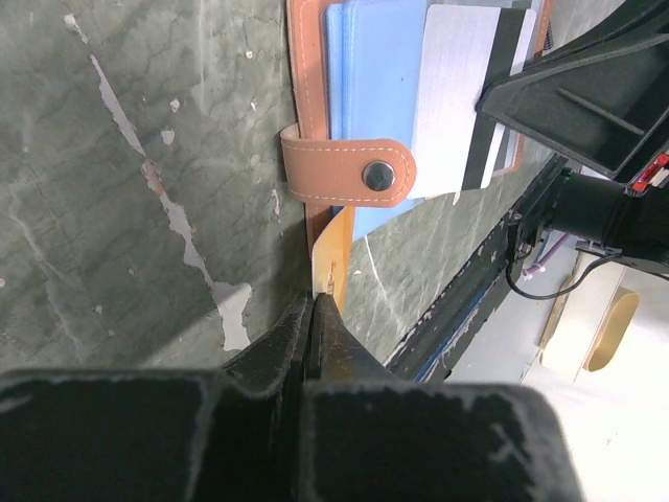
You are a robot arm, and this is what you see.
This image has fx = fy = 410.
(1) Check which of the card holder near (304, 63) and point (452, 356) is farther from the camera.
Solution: Point (452, 356).
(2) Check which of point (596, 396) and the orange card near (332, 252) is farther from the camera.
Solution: Point (596, 396).
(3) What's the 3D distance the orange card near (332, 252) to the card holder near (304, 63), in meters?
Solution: 0.069 meters.
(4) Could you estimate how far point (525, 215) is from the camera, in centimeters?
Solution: 37.5 centimeters.
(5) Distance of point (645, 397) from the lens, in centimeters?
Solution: 118.3 centimeters.
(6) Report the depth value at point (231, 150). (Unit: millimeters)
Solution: 129 millimeters.
